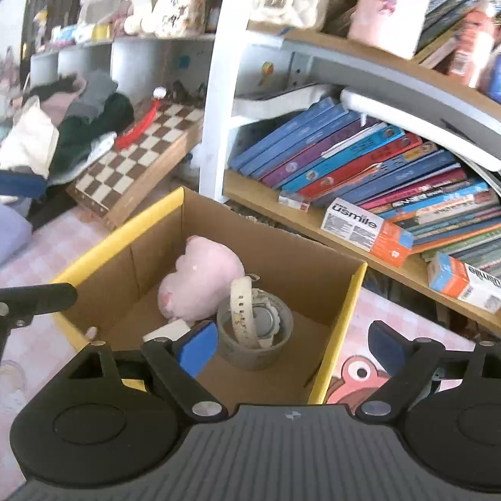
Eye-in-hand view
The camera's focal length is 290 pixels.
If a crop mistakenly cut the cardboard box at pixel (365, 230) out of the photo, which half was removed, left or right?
Right
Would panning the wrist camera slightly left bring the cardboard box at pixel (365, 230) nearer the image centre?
No
